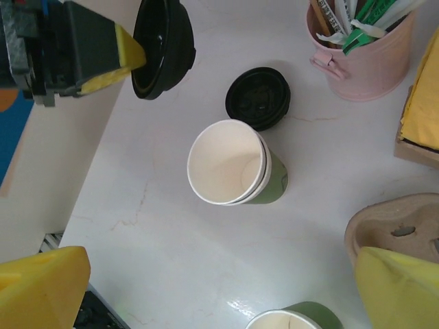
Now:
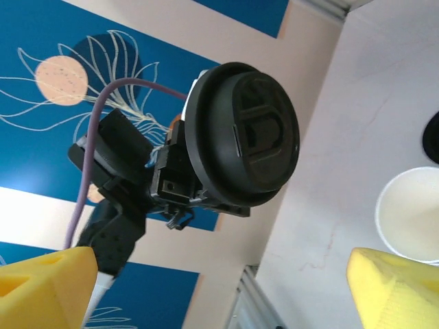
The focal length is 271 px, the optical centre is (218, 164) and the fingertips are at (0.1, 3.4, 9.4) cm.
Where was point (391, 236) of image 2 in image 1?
[200, 186]
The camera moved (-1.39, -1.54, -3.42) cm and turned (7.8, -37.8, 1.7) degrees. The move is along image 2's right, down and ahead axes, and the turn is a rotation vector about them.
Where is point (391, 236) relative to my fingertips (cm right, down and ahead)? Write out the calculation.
Same point in image 1: (200, 186)
Lens distortion: small, but the parallax is too slight for a reliable depth
Depth ≈ 26.8 cm
Right of the camera ≈ 17.4 cm
Down from the camera ≈ 7.3 cm
From the fingertips = (right, down, depth) − fingertips = (17.4, 7.3, 26.8) − (0.1, 3.4, 9.4) = (17.3, 3.9, 17.4) cm
If I closed now, would that point be between the fingertips? no
